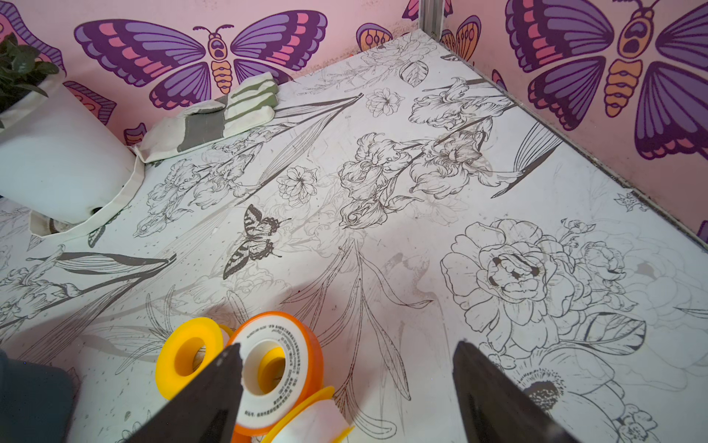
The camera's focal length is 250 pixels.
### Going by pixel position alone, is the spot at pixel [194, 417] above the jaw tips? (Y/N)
N.

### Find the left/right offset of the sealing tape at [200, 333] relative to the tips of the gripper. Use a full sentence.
Centering the tool tip on the sealing tape at [200, 333] calls for a sideways translation of 13.0 cm left.

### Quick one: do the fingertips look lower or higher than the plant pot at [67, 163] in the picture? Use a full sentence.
The fingertips are lower in the picture.

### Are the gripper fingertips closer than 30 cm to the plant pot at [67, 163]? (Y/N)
N.

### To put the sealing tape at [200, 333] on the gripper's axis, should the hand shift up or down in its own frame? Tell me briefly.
Go down.

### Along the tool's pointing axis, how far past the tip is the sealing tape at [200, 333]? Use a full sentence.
The forward distance from the fingertips along the approach axis to the sealing tape at [200, 333] is 8.8 cm.

